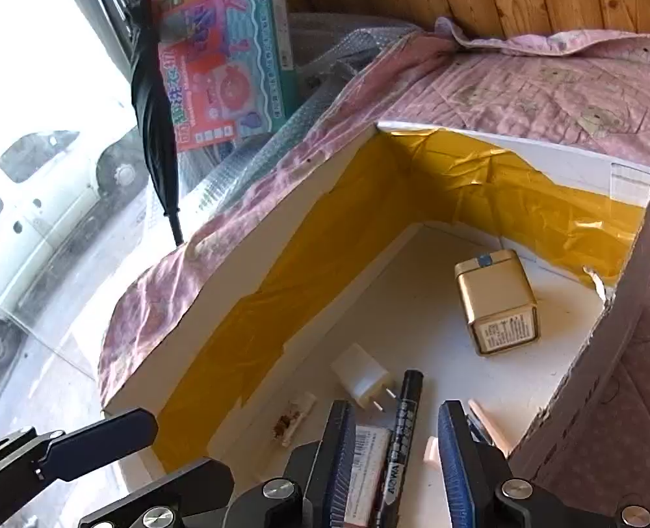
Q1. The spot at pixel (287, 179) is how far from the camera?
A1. It's 56.9cm away.

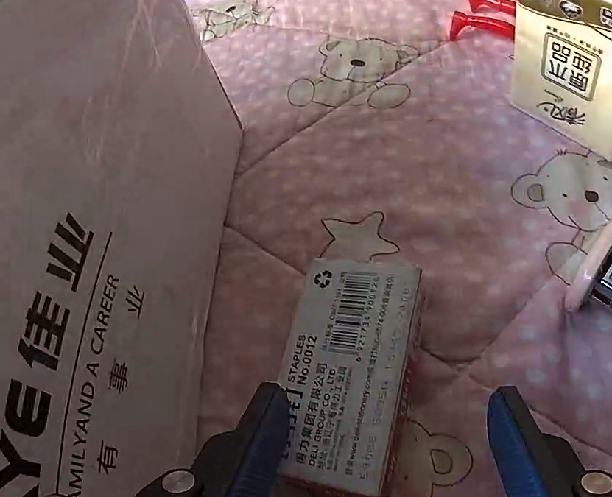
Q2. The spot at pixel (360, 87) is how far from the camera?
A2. It's 20.5cm away.

